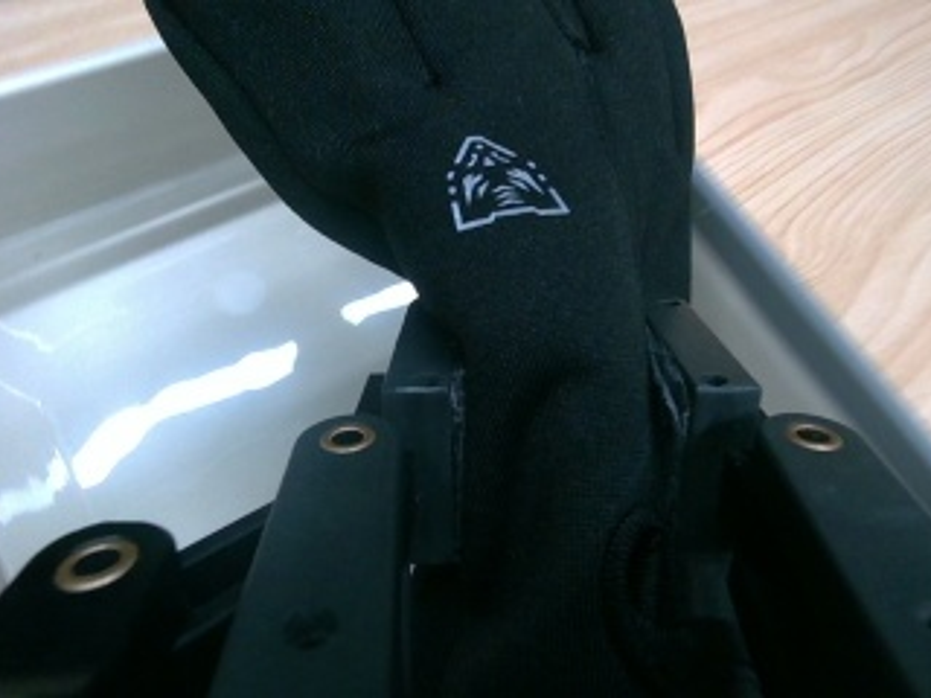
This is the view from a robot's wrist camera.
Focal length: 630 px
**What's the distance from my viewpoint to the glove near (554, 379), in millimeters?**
86 millimeters

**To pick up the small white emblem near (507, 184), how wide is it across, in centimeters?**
1.4 centimeters

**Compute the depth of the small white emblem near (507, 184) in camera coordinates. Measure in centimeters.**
9.2 centimeters

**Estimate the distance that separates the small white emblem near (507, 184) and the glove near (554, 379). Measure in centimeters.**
2.9 centimeters

